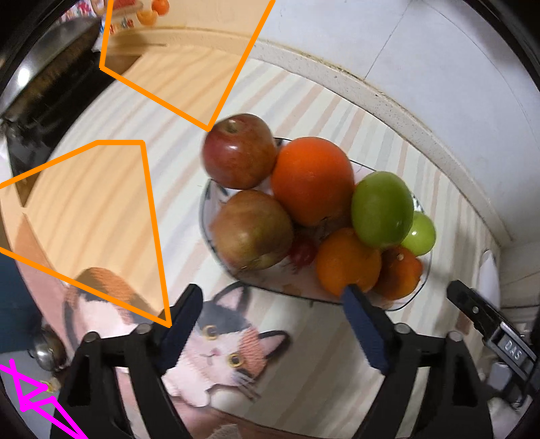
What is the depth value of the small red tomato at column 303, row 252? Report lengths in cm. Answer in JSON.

{"value_cm": 18.9}

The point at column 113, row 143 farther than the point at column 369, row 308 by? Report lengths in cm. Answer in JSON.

{"value_cm": 13.1}

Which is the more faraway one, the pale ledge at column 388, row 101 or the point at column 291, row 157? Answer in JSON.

{"value": "pale ledge at column 388, row 101"}

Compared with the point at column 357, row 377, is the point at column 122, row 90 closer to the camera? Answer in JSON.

{"value": false}

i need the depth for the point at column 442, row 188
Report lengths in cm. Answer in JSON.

{"value_cm": 27.2}

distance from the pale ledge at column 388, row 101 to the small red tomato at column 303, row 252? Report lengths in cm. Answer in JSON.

{"value_cm": 27.7}

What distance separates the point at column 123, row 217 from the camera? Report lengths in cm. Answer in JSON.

{"value_cm": 19.6}

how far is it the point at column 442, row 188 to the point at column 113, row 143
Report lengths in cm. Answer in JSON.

{"value_cm": 53.9}

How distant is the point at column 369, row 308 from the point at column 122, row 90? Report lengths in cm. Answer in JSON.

{"value_cm": 45.2}

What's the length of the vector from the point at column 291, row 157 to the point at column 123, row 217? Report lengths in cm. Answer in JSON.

{"value_cm": 19.7}

